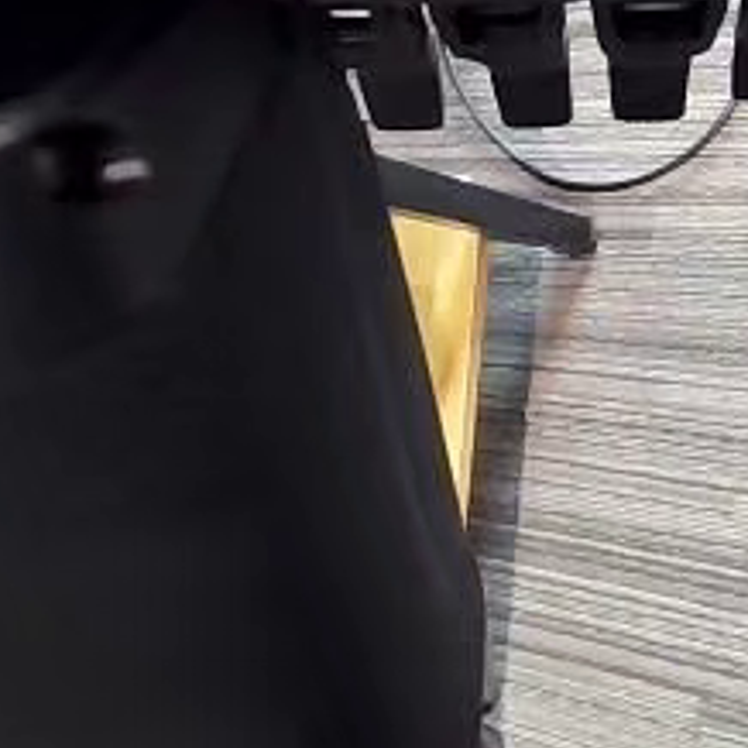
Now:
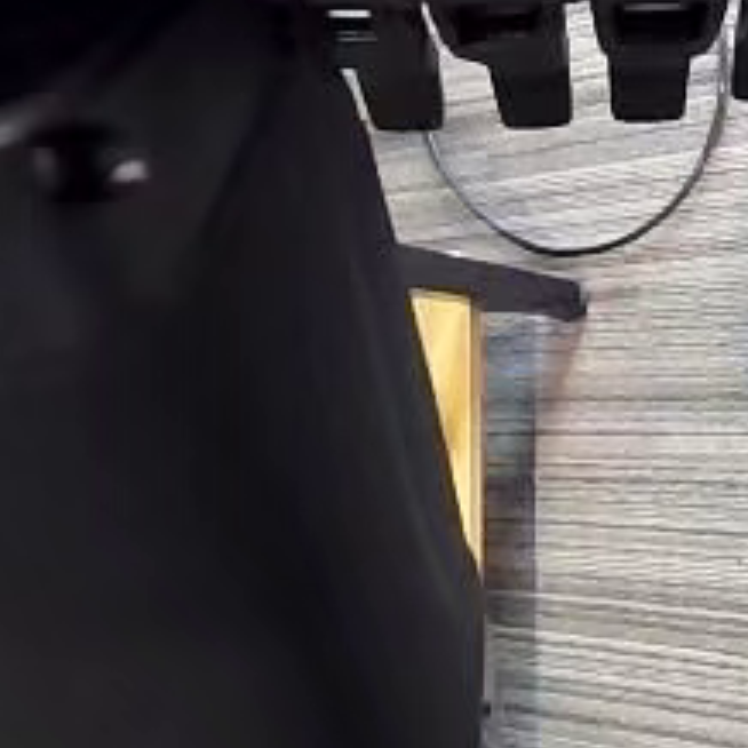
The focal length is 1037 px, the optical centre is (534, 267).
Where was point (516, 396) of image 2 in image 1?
[516, 329]
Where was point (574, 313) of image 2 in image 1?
[582, 250]
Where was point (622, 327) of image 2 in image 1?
[630, 269]
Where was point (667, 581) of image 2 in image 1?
[651, 528]
